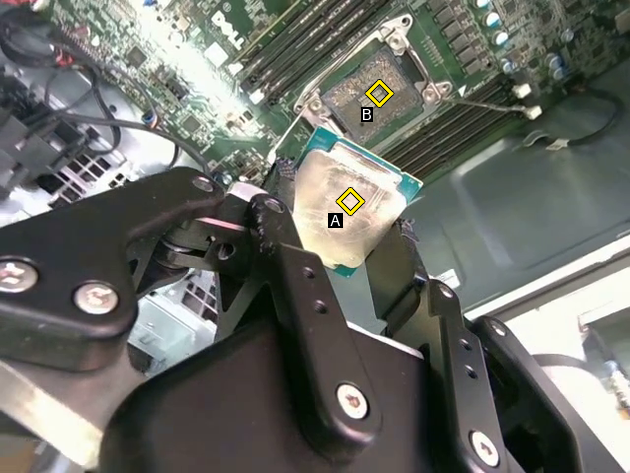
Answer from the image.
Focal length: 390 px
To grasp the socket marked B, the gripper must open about 6.6 cm.
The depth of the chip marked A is 14.3 cm.
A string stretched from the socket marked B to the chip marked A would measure 17.4 cm.
